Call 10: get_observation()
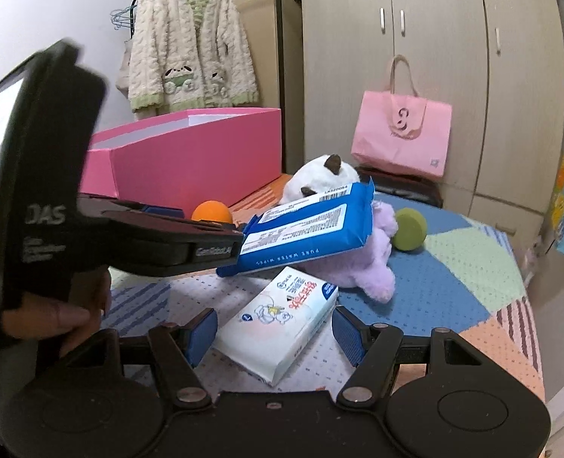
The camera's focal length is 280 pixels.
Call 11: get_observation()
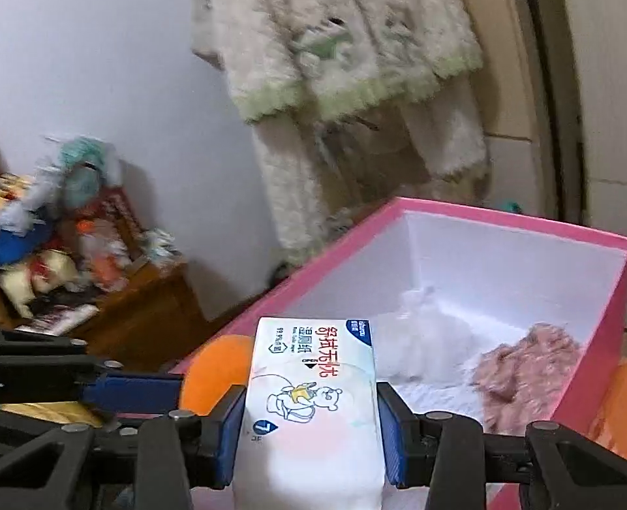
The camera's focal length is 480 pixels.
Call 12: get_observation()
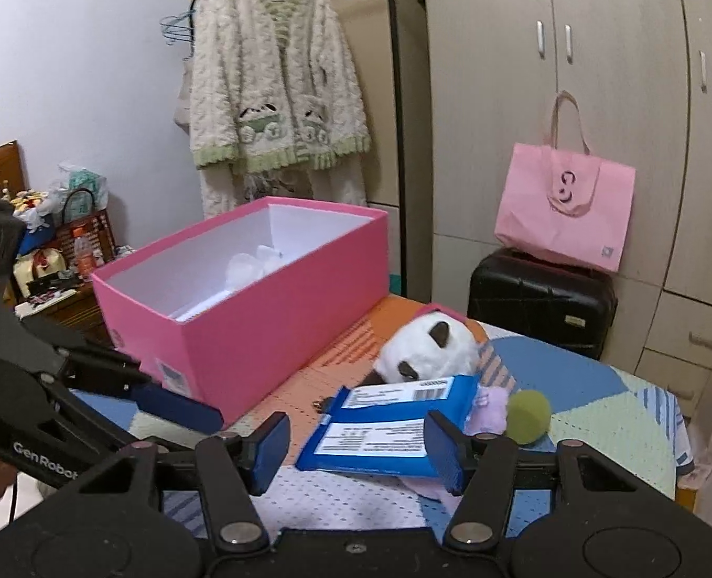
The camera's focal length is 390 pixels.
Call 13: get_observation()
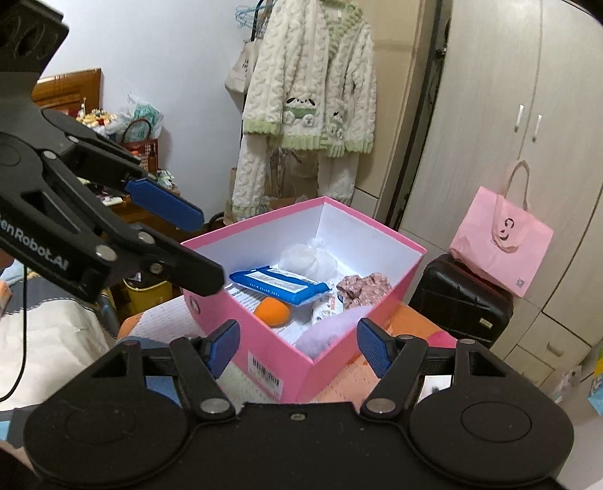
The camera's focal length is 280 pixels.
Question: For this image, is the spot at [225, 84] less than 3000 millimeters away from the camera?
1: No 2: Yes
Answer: 2: Yes

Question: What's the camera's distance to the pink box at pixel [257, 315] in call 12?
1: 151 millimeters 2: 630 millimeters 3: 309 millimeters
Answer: 3: 309 millimeters

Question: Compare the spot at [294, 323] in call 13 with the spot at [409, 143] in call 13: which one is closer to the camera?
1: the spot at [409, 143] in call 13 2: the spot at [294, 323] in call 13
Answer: 2: the spot at [294, 323] in call 13

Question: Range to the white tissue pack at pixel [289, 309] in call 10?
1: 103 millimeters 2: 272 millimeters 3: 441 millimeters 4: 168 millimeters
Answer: 4: 168 millimeters

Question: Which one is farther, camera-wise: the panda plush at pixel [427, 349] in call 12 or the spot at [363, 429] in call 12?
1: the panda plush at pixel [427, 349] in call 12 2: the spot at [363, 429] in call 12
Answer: 1: the panda plush at pixel [427, 349] in call 12

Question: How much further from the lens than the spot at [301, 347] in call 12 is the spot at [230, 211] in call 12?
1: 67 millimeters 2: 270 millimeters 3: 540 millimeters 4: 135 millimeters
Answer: 4: 135 millimeters

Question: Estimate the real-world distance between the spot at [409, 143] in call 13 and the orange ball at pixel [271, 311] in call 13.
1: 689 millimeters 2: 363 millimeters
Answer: 1: 689 millimeters

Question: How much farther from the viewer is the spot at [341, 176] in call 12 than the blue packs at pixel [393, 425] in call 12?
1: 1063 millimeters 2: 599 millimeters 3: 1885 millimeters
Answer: 1: 1063 millimeters

